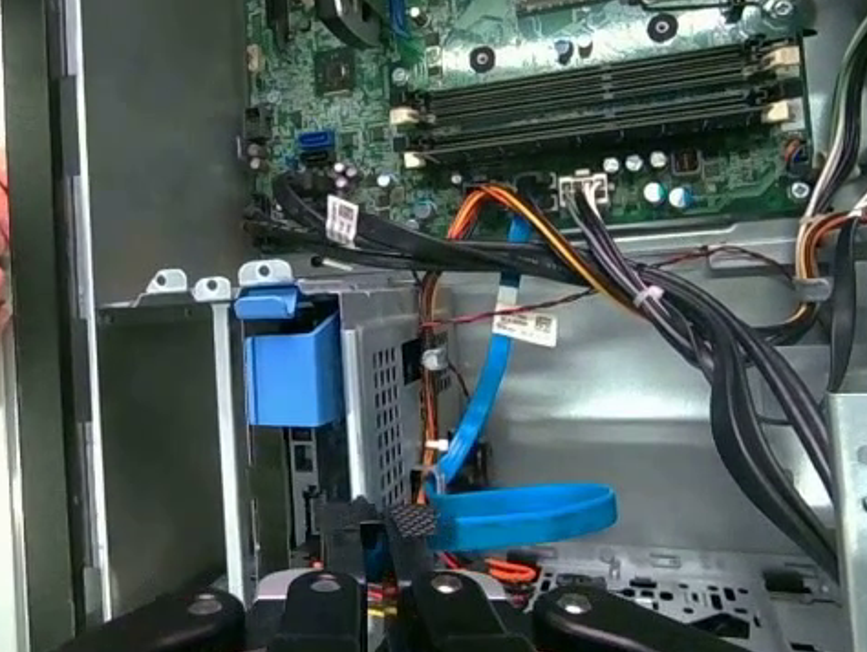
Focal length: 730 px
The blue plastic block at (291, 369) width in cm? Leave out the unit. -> 2.8
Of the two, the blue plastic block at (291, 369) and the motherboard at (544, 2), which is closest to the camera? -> blue plastic block
